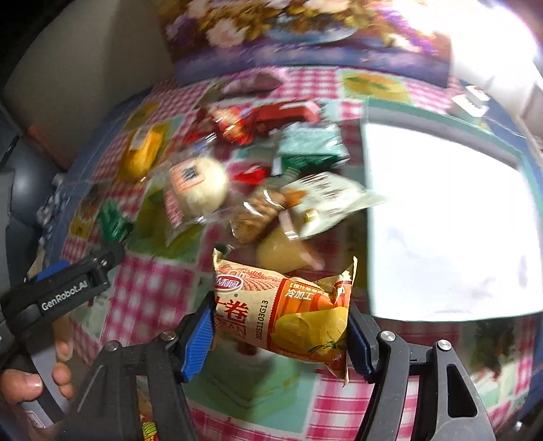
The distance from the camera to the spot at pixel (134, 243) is 0.201 meters.
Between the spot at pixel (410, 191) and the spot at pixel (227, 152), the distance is 0.199 meters.
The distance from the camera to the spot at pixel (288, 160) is 0.181 meters.
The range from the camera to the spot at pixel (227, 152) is 0.220 meters.
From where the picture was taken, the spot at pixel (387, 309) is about 0.136 meters away.
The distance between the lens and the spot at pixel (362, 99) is 0.221 meters.
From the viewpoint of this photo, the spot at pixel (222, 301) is 0.099 meters away.
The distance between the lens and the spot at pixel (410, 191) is 0.164 meters.
